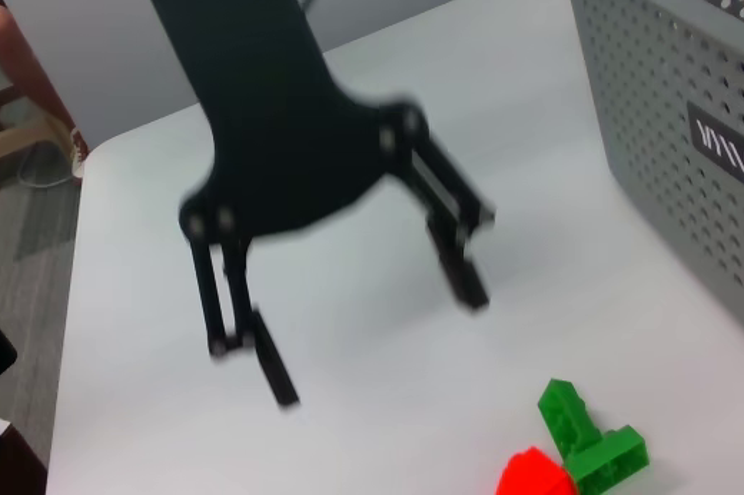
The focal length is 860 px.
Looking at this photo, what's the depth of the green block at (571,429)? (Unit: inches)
about 13.7 inches
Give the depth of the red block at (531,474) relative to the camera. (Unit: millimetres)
about 334 millimetres
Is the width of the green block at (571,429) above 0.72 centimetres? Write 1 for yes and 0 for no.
1
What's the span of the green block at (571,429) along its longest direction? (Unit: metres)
about 0.029 metres
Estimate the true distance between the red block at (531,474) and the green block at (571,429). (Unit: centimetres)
about 2.7 centimetres
